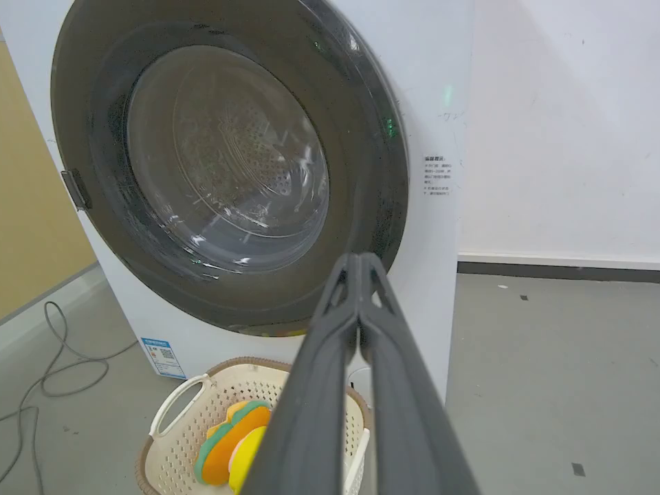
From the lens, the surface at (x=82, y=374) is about 85.6 centimetres away.
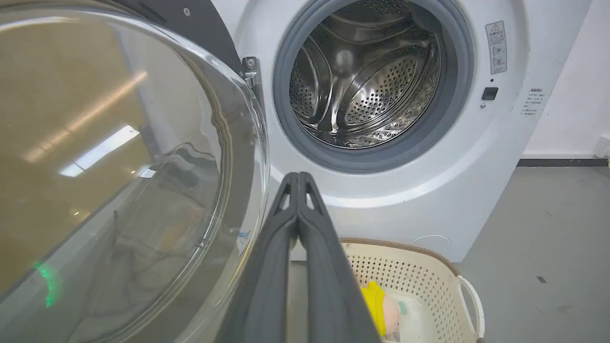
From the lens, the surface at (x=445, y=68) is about 40.2 centimetres away.
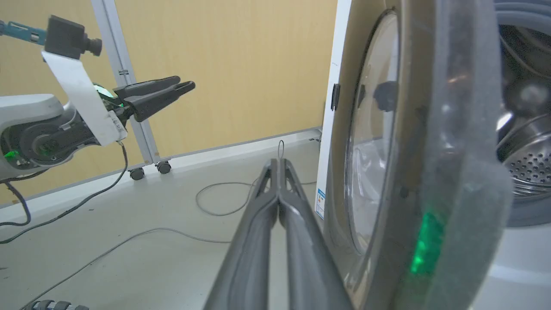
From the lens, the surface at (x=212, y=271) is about 61.8 centimetres away.
